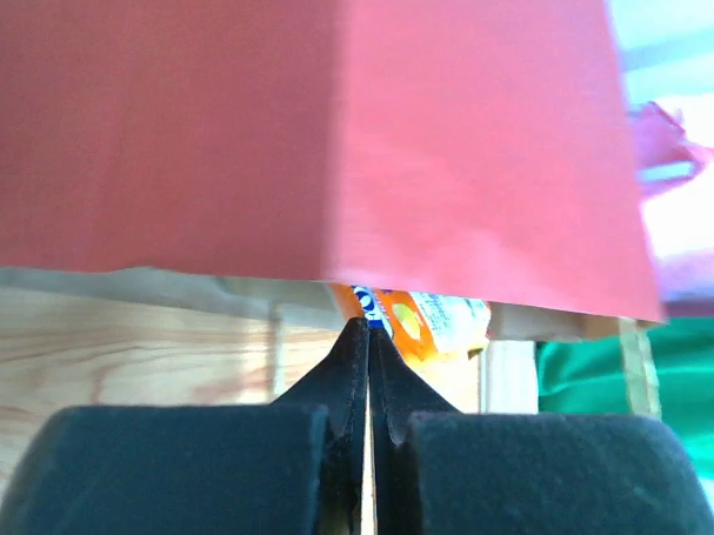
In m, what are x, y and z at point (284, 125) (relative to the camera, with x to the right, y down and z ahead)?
(-0.012, -0.024, 0.079)

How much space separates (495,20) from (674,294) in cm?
45.9

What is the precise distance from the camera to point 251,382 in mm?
208

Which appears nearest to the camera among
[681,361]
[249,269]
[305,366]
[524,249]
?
[249,269]

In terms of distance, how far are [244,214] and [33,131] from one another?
0.065 m

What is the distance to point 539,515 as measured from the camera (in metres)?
0.029

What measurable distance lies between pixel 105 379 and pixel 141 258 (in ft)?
0.296

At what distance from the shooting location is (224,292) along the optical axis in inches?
7.87

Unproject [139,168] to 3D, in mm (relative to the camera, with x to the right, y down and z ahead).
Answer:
(-42, -19, 91)

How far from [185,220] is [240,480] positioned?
6.1 centimetres

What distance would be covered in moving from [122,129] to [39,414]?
96mm

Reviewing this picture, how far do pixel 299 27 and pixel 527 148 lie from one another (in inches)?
2.42

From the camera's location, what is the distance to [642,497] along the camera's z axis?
0.098ft

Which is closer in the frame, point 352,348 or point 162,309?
point 352,348

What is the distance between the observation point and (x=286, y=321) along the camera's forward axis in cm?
23.2

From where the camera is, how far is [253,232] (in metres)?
0.077

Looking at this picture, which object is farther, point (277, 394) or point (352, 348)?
point (277, 394)

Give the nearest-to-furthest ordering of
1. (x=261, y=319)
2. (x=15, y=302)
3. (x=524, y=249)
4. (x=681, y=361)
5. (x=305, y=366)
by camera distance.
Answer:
(x=524, y=249), (x=15, y=302), (x=261, y=319), (x=305, y=366), (x=681, y=361)

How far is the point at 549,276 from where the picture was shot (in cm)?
10.7

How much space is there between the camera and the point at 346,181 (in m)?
0.076

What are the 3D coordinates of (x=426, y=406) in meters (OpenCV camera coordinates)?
(0.013, 0.025, 0.083)

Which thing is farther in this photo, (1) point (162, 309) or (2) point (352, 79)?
(1) point (162, 309)

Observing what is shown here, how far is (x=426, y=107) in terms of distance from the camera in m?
0.092
